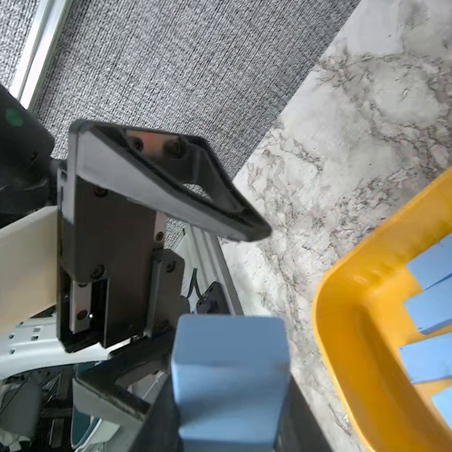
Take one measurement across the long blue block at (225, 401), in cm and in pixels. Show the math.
Physical size: about 3.0 cm
Edge pixels: (173, 401), (286, 401)
Size in the image = 286 - 173 = 113 px
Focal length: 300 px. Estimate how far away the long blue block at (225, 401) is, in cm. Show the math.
Depth = focal length * physical size / size in the image = 300 * 3.0 / 113 = 8.0 cm
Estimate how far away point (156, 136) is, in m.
0.14
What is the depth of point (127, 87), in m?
0.56
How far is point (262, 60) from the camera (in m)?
0.59
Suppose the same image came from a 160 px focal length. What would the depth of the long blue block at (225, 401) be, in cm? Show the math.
Depth = focal length * physical size / size in the image = 160 * 3.0 / 113 = 4.2 cm
